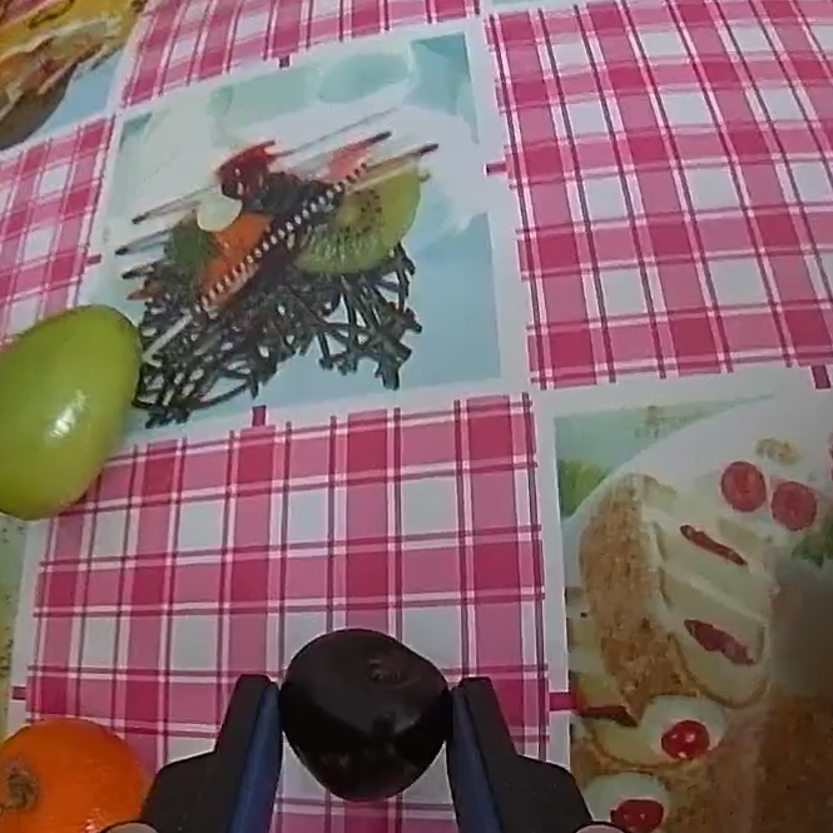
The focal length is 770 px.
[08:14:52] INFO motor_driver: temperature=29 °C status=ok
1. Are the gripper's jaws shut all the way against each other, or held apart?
The jaws are open, held apart with an object between them.
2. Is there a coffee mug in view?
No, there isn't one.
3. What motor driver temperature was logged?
The logged motor driver temperature was 29 °C.
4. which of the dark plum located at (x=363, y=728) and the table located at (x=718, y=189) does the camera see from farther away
The table is more distant.
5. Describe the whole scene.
A gripper at the bottom of the view has a shiny, dark round fruit between its jaws. A green oval fruit and an orange fruit sit at the left edge. They are on a surface covered with a pink and white checked pattern and printed pictures of food.
